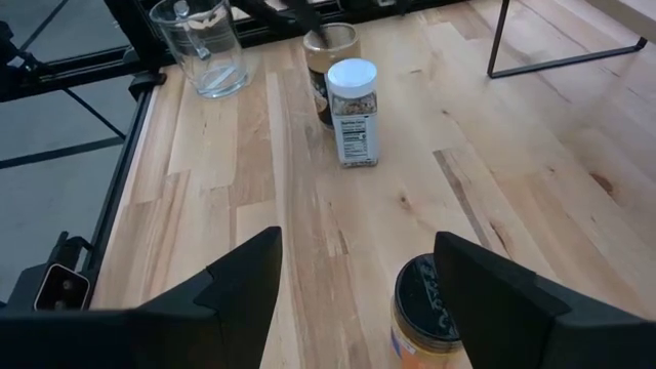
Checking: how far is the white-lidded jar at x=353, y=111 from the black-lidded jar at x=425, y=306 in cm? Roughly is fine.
approx 20 centimetres
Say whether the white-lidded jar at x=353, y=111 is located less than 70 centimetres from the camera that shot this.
Yep
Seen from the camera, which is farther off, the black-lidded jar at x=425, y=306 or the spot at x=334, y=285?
the spot at x=334, y=285
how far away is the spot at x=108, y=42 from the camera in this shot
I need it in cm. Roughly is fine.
Around 247 centimetres.
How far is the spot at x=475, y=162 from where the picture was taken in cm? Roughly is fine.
It's 35 centimetres away.
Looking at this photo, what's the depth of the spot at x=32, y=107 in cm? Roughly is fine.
Close to 211 centimetres.
